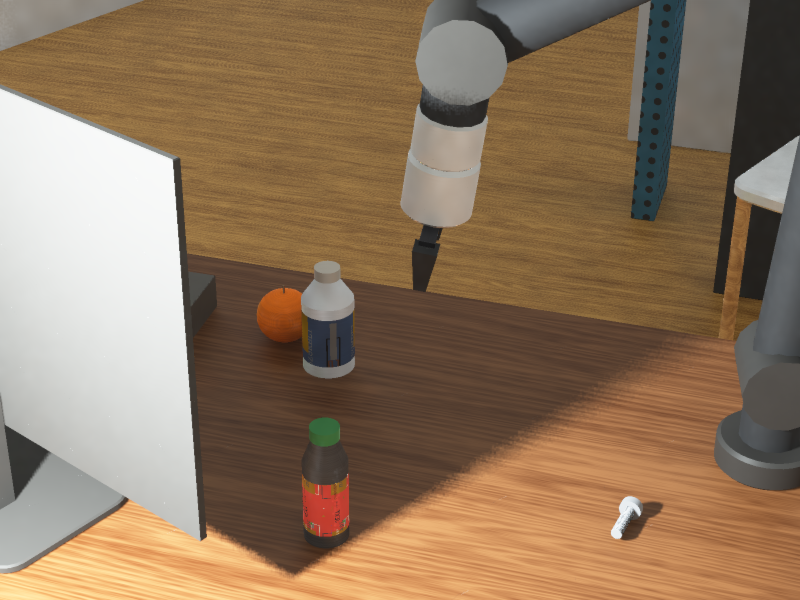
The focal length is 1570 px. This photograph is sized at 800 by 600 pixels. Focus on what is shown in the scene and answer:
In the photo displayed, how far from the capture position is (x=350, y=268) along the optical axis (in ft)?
11.579

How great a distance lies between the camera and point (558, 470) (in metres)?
1.677

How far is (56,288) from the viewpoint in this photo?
1.400 m

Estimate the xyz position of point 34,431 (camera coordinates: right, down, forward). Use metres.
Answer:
(-0.356, 0.128, 1.529)

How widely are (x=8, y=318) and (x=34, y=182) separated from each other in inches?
6.97

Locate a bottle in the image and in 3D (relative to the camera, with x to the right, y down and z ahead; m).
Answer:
(325, 486), at (-0.072, 0.181, 1.524)

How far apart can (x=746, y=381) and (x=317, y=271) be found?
49.5cm

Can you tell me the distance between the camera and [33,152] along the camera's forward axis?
1338mm

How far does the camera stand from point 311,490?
153.1 cm

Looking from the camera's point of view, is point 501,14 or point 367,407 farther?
point 367,407

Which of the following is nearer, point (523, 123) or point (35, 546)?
point (35, 546)

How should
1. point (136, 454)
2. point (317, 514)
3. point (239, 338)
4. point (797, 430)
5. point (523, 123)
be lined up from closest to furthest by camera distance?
point (136, 454)
point (317, 514)
point (797, 430)
point (239, 338)
point (523, 123)

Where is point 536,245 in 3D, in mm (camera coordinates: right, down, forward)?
(316, -126, 3629)

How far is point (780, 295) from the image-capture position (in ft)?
5.125

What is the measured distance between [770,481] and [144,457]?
0.658 meters

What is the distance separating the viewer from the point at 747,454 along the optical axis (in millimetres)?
1645

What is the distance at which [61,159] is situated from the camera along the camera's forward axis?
1315mm

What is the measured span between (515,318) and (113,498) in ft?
1.896
